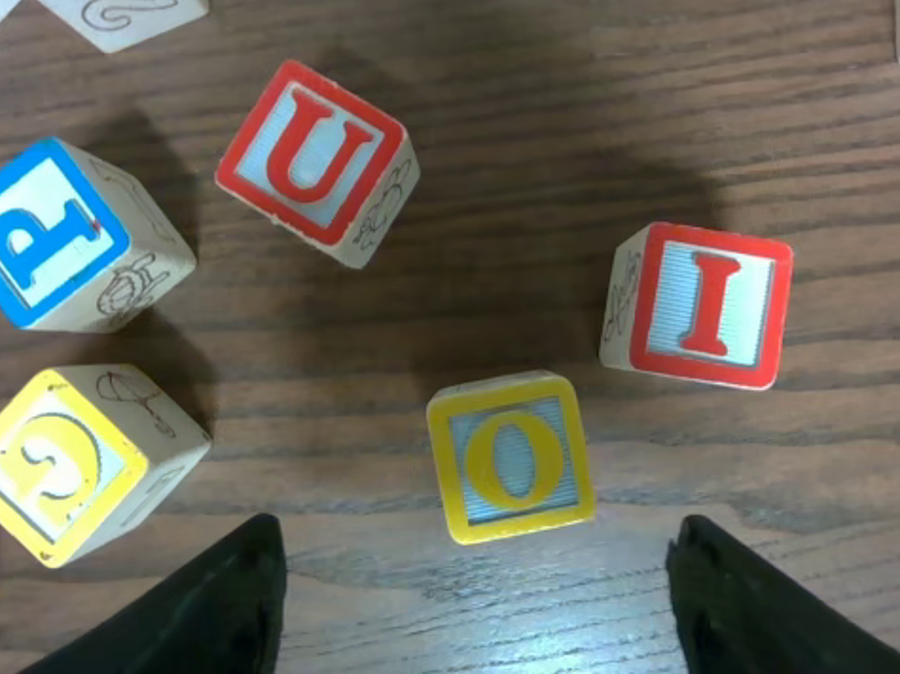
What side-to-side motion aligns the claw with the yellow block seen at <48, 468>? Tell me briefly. 3.3 in left, more or less.
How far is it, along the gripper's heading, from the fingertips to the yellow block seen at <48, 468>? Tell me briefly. The yellow block seen at <48, 468> is 1.1 in ahead.
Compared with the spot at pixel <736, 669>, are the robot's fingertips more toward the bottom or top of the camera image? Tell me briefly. The robot's fingertips are closer to the top edge than the spot at pixel <736, 669>.
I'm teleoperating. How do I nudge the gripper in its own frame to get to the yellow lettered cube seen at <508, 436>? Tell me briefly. I'd say 0.3 in right, 0.0 in up and 1.2 in forward.
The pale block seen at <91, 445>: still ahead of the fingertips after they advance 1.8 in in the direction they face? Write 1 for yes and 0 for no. 0
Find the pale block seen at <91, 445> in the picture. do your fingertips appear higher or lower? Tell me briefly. In the picture, the fingertips appear lower than the pale block seen at <91, 445>.
